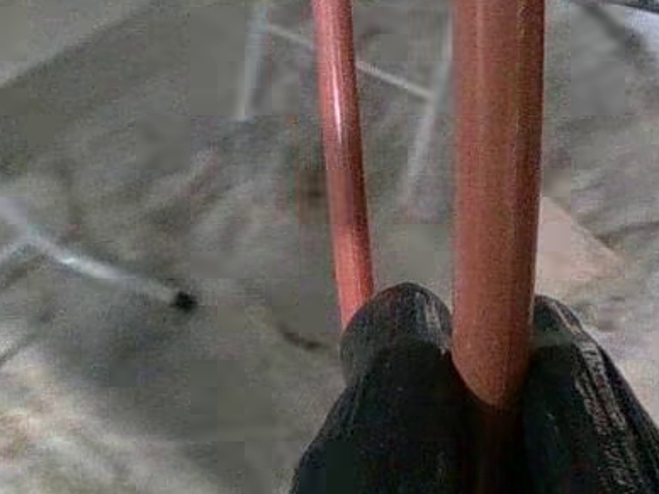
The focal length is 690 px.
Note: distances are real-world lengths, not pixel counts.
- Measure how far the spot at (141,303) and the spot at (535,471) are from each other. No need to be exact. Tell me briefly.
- Somewhere around 106 cm.
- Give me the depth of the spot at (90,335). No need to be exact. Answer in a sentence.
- It's roughly 105 cm from the lens.
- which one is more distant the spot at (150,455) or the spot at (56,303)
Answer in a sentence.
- The spot at (56,303) is more distant.
